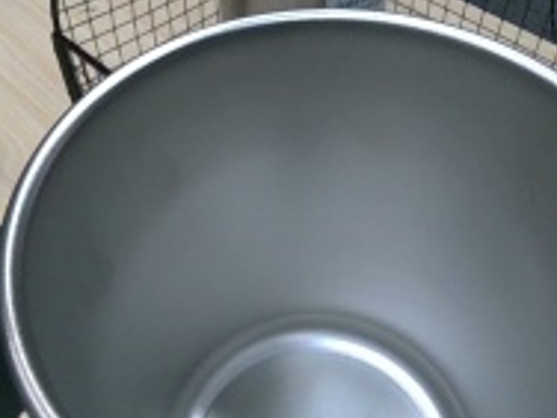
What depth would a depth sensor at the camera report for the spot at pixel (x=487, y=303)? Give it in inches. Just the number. 4.2
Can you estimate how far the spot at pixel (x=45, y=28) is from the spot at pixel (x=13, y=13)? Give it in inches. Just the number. 1.5
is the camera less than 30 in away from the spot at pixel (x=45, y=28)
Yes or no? yes
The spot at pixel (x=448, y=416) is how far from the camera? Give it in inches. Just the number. 4.4
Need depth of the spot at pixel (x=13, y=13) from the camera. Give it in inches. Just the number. 20.6
